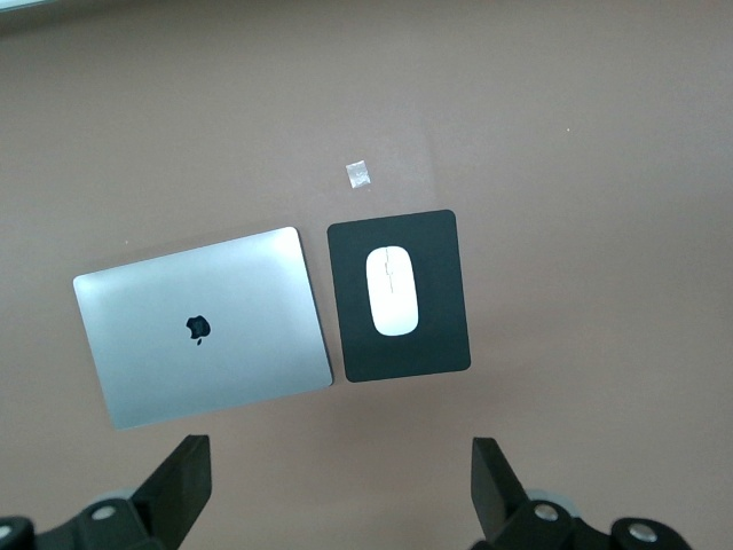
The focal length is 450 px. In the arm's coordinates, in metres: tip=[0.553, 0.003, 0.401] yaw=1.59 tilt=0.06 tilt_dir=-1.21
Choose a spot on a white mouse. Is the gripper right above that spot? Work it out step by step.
White mouse: at (391, 280)
Going straight down, the gripper lands at: (379, 294)
Gap right in the image ≈ 0.015 m
Gap up in the image ≈ 0.018 m
Image right, in the arm's axes = (cos(yaw), sin(yaw)) = (cos(1.59), sin(1.59)) = (-0.019, 1.000)
Image up, in the arm's axes = (-sin(yaw), cos(yaw)) = (-1.000, -0.019)
Move = gap right · image right + gap up · image up = 0.015 · (-0.019, 1.000) + 0.018 · (-1.000, -0.019) = (-0.018, 0.015) m
Target = tip + move = (0.553, 0.003) + (-0.018, 0.015) = (0.535, 0.018) m
Distance to move = √((-0.018)² + 0.015²) = 0.023 m
Lined up (within 0.02 m)? 0.023 ≥ 0.02, so no
